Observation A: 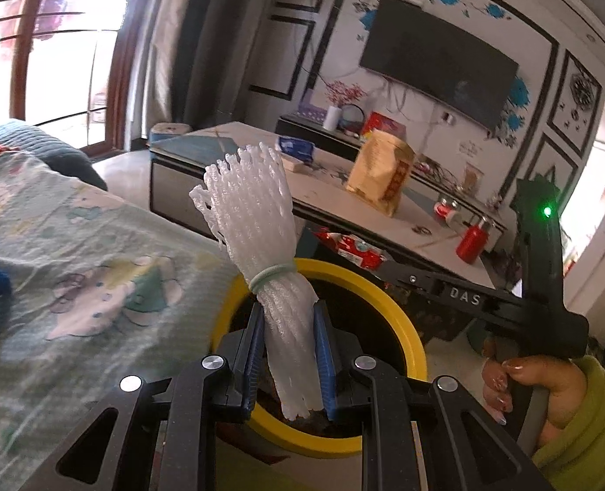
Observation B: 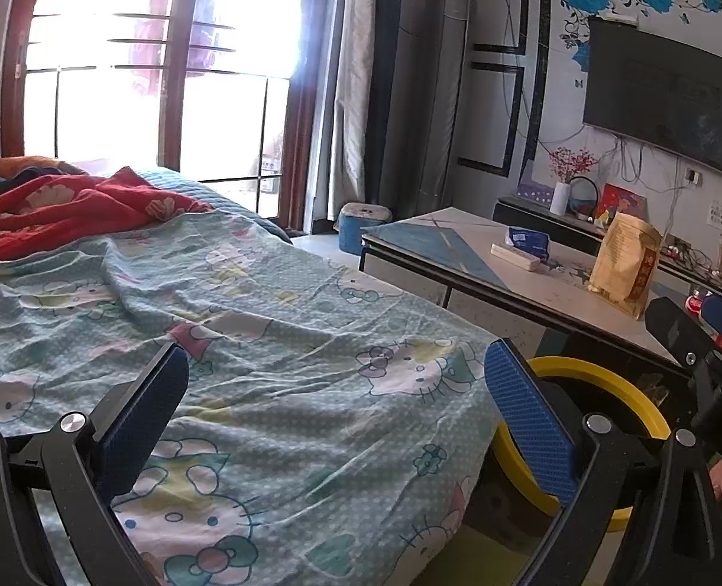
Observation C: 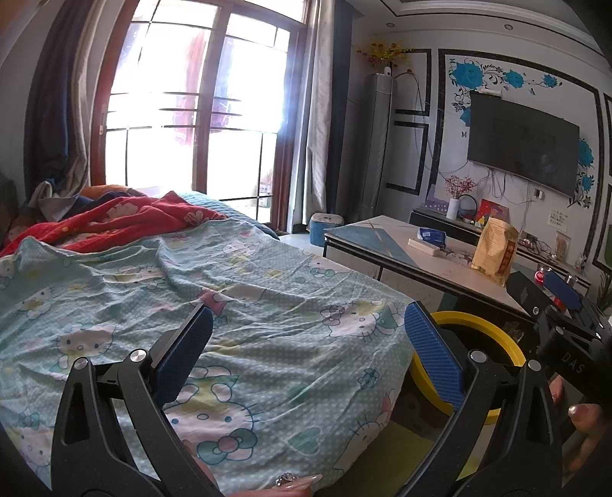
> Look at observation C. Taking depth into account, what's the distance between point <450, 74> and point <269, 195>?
2375 millimeters
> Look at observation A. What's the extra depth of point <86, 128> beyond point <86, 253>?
1114 millimeters
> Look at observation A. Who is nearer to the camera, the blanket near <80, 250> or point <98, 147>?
the blanket near <80, 250>
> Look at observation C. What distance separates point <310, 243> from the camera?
2109 millimeters
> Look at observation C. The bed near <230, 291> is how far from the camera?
336 millimeters
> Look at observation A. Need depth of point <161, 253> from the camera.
235 millimeters
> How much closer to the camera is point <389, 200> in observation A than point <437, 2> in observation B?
947 millimeters
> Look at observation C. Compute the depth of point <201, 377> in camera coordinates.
187 millimeters
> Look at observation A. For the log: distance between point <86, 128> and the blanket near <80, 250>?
1906 millimeters
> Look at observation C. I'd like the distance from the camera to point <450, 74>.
1660 millimeters
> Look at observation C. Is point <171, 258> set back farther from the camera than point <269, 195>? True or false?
false
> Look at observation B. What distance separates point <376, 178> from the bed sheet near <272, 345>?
2038 millimeters
